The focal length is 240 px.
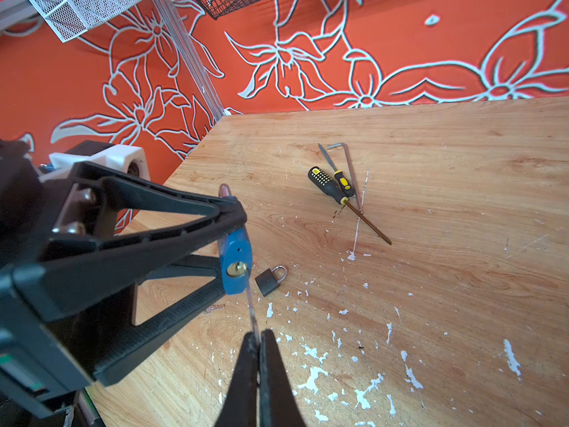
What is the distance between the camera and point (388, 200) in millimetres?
406

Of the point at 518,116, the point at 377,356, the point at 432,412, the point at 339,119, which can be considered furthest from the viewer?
the point at 339,119

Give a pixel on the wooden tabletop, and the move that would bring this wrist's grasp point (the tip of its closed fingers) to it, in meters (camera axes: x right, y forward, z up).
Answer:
[479, 259], offset (0.245, 0.223, -0.003)

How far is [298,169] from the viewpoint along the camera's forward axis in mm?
519

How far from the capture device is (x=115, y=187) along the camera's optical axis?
4.07 inches

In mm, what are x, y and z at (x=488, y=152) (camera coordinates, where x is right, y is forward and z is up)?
(314, 406, 90)

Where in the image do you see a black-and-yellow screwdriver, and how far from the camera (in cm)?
(326, 182), 43.5 cm

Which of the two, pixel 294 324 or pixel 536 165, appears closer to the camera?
pixel 294 324

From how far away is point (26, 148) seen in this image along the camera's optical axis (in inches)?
3.44

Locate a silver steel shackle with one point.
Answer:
[224, 191]

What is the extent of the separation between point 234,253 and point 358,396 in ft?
0.813

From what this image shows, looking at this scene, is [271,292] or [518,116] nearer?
[271,292]

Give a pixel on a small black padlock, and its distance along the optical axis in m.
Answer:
(269,279), 0.368 m

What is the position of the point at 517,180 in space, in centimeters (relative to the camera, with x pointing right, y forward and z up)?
(31.8, 36.5, 4.3)

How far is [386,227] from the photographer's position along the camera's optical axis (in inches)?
14.91

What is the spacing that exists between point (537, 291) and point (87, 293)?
0.394 meters

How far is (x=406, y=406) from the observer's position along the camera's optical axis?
255mm

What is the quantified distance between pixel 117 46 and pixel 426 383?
2.767 ft

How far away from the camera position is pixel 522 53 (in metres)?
0.431

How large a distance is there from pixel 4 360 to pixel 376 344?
31.1 centimetres

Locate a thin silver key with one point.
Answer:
(250, 307)

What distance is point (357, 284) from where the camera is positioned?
0.340 meters
